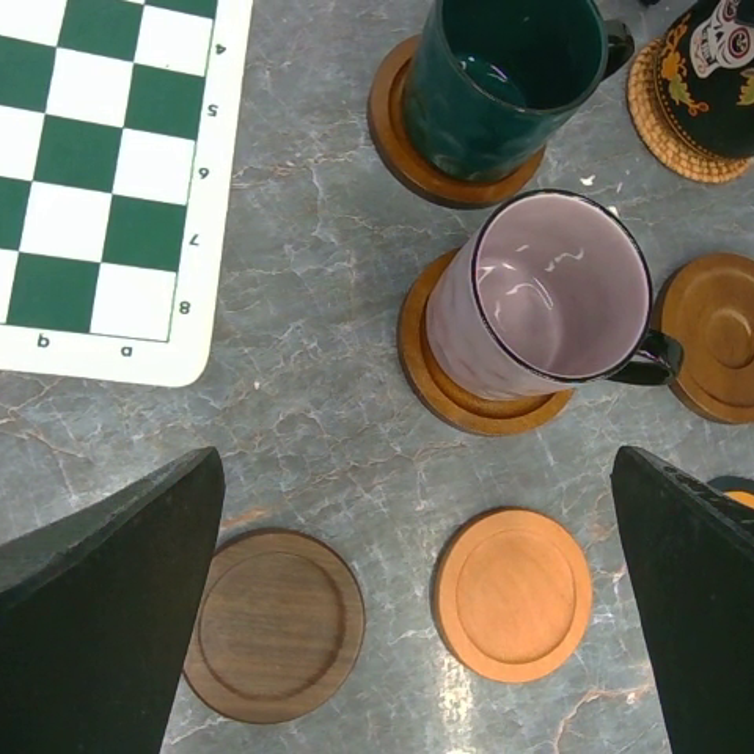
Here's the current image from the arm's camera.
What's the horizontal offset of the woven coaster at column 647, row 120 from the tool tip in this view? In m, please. 0.149 m to the right
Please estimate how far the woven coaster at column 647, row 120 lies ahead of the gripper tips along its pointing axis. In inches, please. 13.0 in
